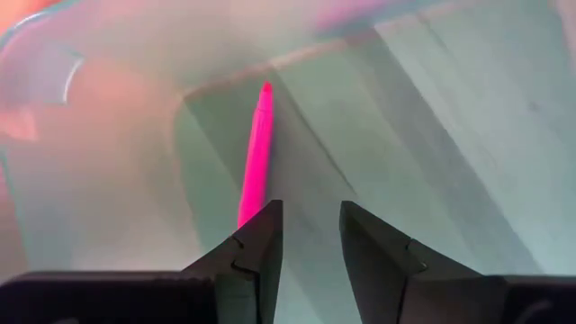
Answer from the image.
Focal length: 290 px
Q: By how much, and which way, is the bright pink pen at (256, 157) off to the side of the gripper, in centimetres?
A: 2.4cm left
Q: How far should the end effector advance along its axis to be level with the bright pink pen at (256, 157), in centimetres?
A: 2.2cm
